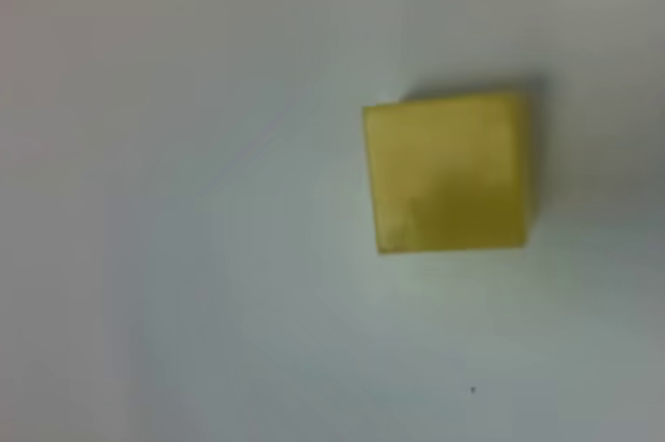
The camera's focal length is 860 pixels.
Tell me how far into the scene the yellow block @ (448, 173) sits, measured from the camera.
It's 9.4 in away.
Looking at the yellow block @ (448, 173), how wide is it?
Best guess: 1.8 in.
